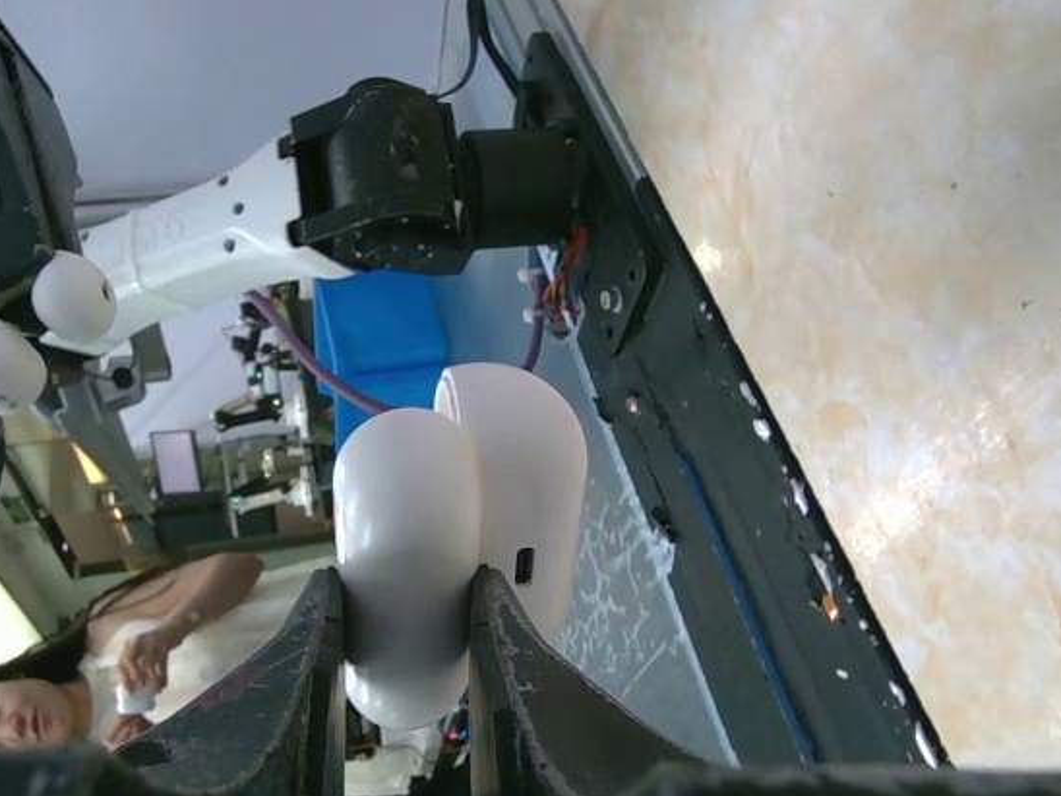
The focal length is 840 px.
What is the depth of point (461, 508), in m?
0.13
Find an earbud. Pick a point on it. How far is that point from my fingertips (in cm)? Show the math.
Where the fingertips would meet: at (417, 582), depth ≈ 14.9 cm
Earbud: at (72, 295), depth ≈ 13.0 cm
Ahead = object depth − fingertip depth = 13.0 − 14.9 = -1.9 cm
Right of the fingertips ≈ -5.4 cm
Down from the fingertips ≈ -4.7 cm
Total distance = √(ahead² + right² + down²) = √((-1.9)² + (-5.4)² + (-4.7)²) = 7.4 cm
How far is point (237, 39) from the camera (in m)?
0.66
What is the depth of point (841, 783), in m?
0.03
